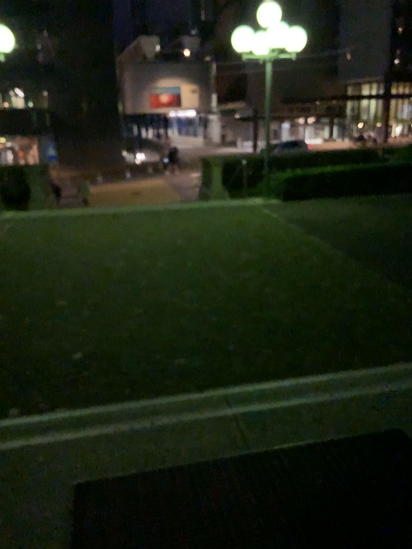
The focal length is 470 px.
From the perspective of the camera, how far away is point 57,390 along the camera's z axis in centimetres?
344

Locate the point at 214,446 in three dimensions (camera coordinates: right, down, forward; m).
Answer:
(0.04, 0.84, 2.19)

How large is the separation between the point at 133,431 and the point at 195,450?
1.17 ft

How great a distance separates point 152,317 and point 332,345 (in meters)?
1.79

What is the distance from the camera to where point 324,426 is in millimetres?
2307

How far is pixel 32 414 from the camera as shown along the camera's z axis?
3107 millimetres

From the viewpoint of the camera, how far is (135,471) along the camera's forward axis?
2049 mm

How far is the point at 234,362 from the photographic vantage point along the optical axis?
3.79 meters

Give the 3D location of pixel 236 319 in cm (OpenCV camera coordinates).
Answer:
(31, 51, 462)

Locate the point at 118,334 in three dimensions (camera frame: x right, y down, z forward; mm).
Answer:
(-815, 619, 4355)

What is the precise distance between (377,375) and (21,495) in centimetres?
203

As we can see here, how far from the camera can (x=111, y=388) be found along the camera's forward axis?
348cm

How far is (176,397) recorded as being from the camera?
9.23 feet

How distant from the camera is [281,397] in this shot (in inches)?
104

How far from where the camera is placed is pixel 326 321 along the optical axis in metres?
4.47
